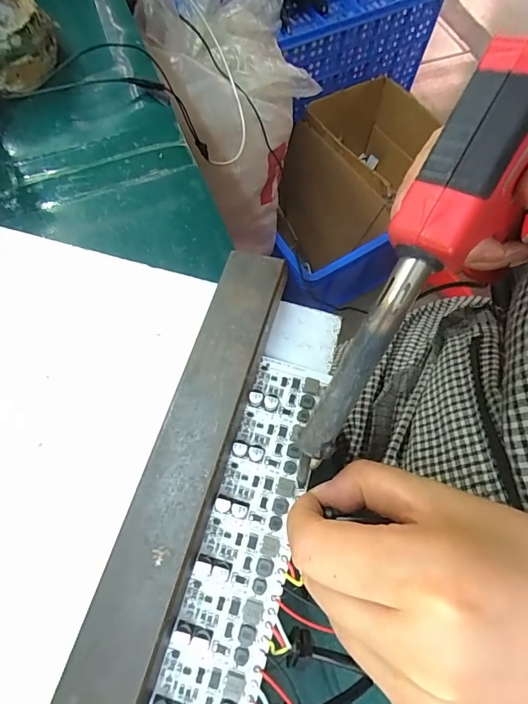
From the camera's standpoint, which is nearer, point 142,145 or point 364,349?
point 364,349

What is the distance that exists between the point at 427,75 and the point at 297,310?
156.2 cm

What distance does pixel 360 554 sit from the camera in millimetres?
122

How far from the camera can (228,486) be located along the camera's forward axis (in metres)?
0.18

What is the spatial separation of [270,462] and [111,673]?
0.304 ft

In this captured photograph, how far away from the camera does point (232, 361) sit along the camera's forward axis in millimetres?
188

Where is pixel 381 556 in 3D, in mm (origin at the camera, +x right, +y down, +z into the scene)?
(33, 58, 119)

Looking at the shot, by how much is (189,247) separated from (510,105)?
18.7 centimetres

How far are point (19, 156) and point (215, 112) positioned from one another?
35.6 centimetres

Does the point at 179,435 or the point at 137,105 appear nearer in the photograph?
the point at 179,435

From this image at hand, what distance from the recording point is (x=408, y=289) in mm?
158

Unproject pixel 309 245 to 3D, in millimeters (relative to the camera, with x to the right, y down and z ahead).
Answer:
(110, -257, 1012)

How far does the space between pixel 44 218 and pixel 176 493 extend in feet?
0.69

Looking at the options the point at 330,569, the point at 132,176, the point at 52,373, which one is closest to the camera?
the point at 330,569

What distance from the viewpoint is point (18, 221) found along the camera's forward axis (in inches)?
10.78

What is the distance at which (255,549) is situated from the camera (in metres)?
0.17

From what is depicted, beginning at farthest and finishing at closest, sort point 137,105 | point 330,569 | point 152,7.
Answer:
point 152,7 → point 137,105 → point 330,569

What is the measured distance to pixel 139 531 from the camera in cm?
16.3

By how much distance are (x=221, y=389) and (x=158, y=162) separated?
19.8cm

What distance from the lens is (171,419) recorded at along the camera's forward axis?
0.590 feet

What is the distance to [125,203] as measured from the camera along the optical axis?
0.28 metres

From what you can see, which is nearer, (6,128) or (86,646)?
(86,646)

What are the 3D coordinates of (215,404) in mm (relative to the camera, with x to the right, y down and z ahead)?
(-21, 23, 181)
